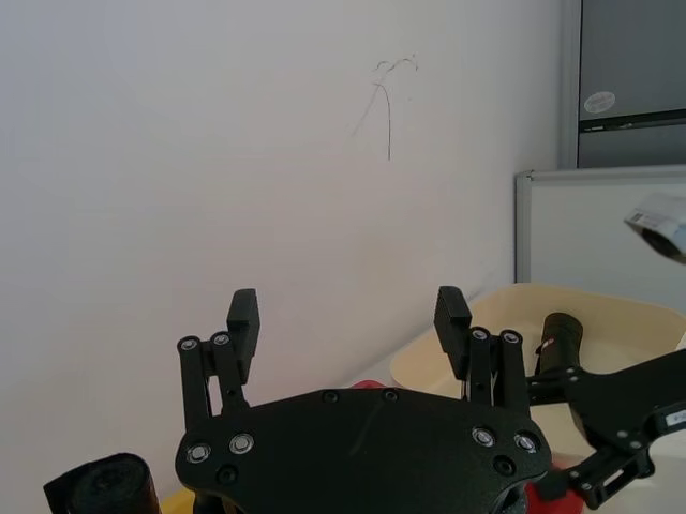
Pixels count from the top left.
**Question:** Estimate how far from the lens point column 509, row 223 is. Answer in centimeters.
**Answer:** 95.9 cm.

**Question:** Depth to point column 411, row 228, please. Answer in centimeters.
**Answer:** 67.3 cm.

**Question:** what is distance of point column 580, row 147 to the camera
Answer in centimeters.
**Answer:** 114.2 cm.

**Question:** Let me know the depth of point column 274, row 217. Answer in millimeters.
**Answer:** 471 mm.

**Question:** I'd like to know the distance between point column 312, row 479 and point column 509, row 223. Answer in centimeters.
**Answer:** 95.4 cm.

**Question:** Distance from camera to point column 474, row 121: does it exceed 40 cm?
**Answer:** Yes.

